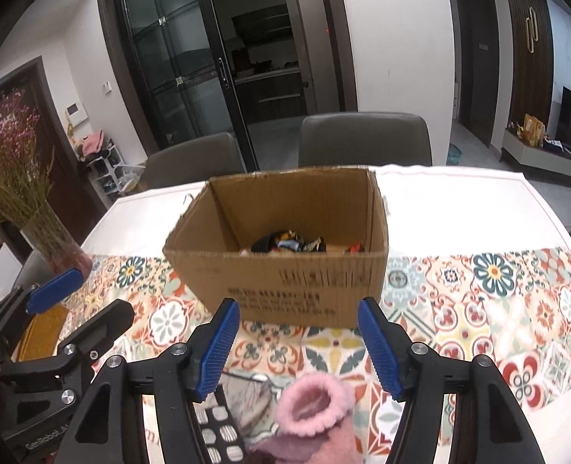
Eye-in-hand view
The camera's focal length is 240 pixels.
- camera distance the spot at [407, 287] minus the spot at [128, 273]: -152 millimetres
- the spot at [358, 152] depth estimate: 602 millimetres
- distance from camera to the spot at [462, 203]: 405 millimetres
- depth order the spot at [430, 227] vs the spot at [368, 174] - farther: The spot at [430, 227]
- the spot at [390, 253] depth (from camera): 363 millimetres
